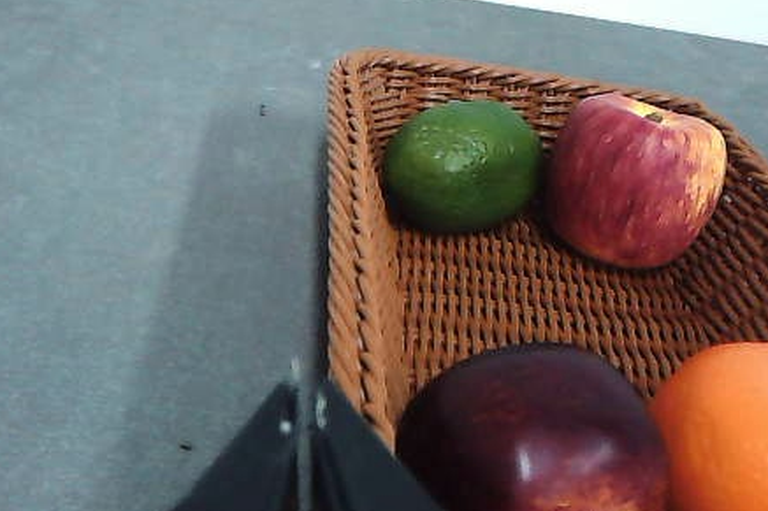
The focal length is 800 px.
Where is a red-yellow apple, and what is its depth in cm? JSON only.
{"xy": [635, 171], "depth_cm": 32.5}
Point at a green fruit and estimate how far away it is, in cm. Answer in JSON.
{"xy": [463, 160], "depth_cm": 33.3}
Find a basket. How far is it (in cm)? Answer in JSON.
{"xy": [420, 301], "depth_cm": 32.1}
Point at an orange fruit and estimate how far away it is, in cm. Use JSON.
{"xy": [753, 417], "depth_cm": 21.2}
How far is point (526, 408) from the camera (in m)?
0.198
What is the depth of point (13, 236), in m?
0.335
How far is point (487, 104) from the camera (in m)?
0.359
